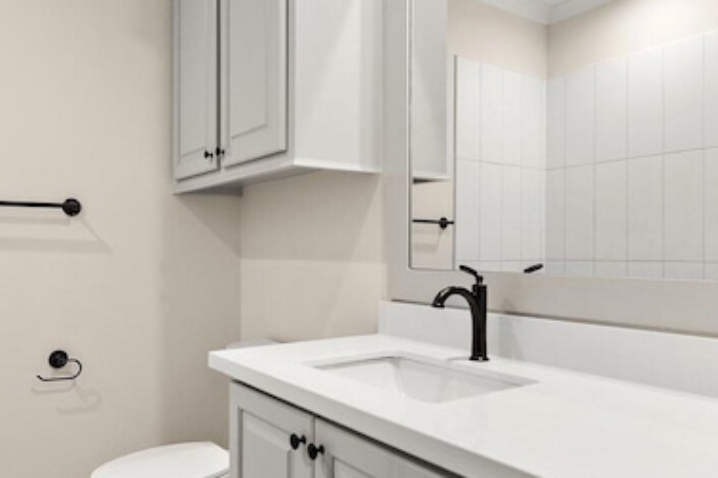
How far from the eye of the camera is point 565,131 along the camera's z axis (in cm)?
139

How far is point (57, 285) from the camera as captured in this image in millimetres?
2061

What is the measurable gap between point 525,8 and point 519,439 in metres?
1.07

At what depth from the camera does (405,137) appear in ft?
5.66

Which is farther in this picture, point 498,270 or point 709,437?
point 498,270

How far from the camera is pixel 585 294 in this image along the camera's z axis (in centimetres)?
131

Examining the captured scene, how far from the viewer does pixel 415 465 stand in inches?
33.8

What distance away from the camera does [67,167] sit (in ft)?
6.87

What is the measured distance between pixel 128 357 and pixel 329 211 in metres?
0.99

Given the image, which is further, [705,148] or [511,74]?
[511,74]

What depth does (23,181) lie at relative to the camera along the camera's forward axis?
6.58 feet

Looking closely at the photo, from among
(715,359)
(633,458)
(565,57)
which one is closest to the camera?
(633,458)

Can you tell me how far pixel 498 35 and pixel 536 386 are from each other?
90 cm

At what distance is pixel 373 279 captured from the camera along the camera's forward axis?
6.03ft

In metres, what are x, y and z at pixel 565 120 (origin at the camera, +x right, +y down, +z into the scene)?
(0.47, -0.27, 1.39)

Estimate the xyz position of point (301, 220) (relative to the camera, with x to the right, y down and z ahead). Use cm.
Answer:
(-22, -6, 213)

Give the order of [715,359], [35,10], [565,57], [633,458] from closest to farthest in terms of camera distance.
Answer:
[633,458], [715,359], [565,57], [35,10]

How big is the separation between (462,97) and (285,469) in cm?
106

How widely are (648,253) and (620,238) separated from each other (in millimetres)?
70

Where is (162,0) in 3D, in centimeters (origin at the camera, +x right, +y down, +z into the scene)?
(-79, -96, 233)

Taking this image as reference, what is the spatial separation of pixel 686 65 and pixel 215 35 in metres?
1.42

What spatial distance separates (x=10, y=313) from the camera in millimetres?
1969

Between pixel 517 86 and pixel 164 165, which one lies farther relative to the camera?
pixel 164 165
